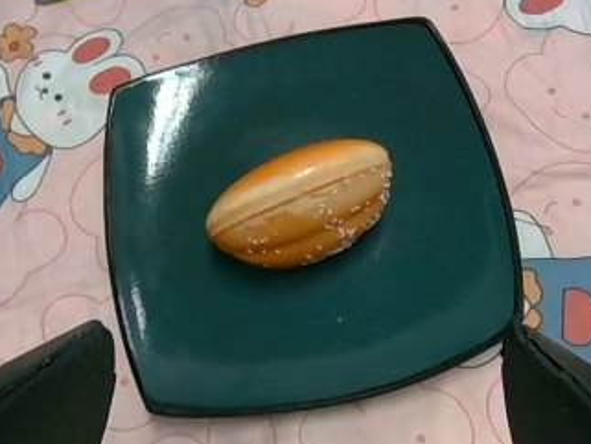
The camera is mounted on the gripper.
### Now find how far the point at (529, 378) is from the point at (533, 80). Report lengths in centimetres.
roughly 27.0 cm

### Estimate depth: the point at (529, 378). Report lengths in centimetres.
roughly 12.8 cm

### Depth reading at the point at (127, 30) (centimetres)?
roughly 41.7 cm

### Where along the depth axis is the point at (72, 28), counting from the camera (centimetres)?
roughly 42.5 cm

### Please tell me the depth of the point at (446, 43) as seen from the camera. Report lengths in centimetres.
roughly 38.2 cm

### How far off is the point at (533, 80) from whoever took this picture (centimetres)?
roughly 36.6 cm

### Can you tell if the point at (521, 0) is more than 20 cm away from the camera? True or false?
true

